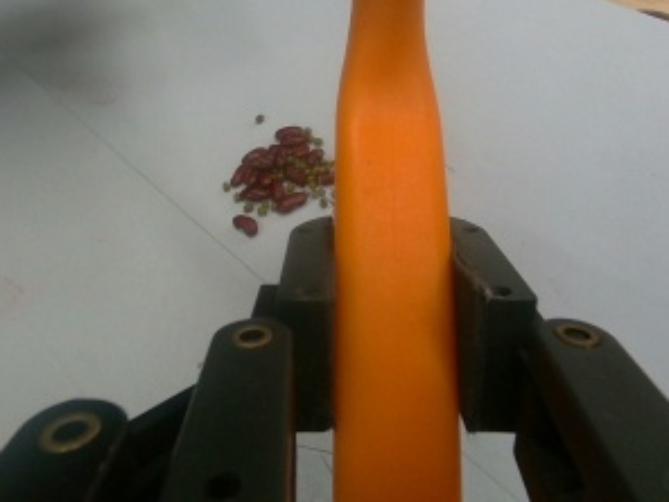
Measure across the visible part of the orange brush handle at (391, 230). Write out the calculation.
True size ≈ 2.0 cm
Edge pixels: (337, 230), (448, 230)
Size in pixels = 448 - 337 = 111 px
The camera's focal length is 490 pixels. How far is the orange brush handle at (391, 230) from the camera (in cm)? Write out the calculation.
Depth = focal length · true size / size in pixels = 490 · 2.0 / 111 = 8.8 cm
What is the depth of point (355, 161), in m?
0.10
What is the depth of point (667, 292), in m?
0.22
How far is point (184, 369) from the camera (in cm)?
21.9
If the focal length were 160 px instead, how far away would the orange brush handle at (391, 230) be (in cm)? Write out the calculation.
Depth = focal length · true size / size in pixels = 160 · 2.0 / 111 = 2.9 cm
